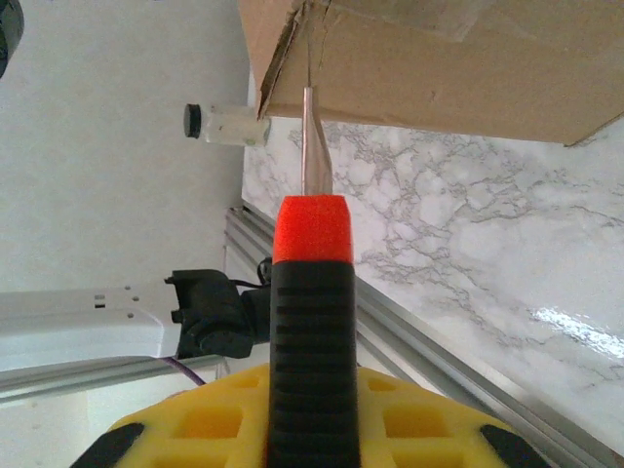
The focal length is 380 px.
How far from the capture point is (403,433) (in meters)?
0.07

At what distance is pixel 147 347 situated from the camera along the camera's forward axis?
35.2 centimetres

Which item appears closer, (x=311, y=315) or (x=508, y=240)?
(x=311, y=315)

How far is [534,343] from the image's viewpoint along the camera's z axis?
0.693 ft

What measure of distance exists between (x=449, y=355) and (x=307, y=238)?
0.772ft

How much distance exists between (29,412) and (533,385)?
5.898 feet

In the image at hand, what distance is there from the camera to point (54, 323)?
1.023 feet

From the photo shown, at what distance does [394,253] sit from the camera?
311 millimetres

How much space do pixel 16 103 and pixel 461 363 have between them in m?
0.62

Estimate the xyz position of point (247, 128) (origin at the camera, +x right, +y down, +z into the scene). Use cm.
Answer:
(-8.5, -14.4, 50.5)

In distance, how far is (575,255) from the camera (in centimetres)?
19.1

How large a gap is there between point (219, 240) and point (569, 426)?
61.1cm

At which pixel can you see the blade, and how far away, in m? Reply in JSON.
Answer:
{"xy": [312, 141], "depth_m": 0.079}

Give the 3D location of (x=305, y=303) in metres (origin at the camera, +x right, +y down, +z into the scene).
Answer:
(-0.001, 0.011, 0.064)

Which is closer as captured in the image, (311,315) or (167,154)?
(311,315)

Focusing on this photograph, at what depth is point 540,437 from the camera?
8.31 inches

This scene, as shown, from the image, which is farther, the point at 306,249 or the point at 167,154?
the point at 167,154

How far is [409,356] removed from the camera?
302 mm
